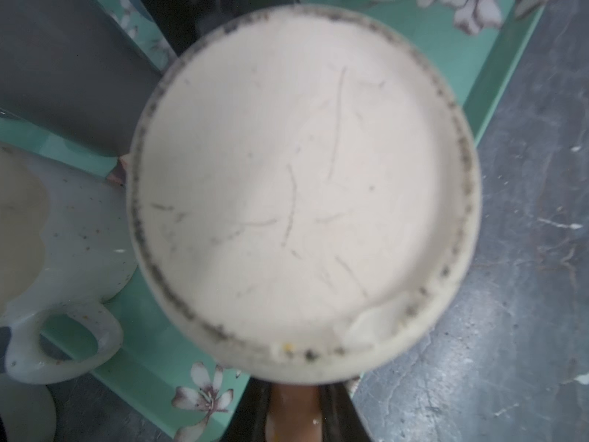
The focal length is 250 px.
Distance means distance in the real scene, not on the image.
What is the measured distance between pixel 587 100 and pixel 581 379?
0.550 ft

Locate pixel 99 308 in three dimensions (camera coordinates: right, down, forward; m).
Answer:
(-0.123, 0.052, 0.156)

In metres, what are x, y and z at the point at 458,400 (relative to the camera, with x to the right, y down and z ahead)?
(0.102, 0.104, 0.151)

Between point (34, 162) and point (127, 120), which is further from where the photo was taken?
point (127, 120)

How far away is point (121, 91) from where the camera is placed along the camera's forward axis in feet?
0.504

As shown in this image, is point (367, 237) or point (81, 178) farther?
point (81, 178)

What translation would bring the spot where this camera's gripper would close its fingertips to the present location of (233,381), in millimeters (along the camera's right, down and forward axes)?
(-39, 46, 67)

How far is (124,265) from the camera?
16.3 cm

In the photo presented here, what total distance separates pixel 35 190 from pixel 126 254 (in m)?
0.060

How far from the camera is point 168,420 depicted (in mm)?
149

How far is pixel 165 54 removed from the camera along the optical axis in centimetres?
19.2

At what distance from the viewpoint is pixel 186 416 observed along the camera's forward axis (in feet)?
0.506

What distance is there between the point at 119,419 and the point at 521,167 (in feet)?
1.039

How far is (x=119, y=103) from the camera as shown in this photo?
0.155 m

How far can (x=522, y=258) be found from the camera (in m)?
0.157

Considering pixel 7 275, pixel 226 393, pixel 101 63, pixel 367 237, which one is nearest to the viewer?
pixel 367 237

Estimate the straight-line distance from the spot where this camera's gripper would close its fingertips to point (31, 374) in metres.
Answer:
0.128

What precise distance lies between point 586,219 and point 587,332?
0.215ft

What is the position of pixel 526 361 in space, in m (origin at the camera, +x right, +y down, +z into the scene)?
(0.144, 0.081, 0.150)

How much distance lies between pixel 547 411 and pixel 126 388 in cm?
25.9

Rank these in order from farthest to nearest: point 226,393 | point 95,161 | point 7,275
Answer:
point 95,161
point 226,393
point 7,275

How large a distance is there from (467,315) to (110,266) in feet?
0.742

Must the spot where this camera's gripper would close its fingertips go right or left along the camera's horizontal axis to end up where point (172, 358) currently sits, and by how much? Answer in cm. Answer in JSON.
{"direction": "left", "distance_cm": 8.2}

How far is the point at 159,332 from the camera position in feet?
0.553

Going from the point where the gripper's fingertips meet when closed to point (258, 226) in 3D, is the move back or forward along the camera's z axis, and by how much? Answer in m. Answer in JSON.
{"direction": "back", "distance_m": 0.043}

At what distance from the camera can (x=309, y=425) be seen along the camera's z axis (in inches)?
2.36

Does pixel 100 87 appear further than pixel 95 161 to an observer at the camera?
No
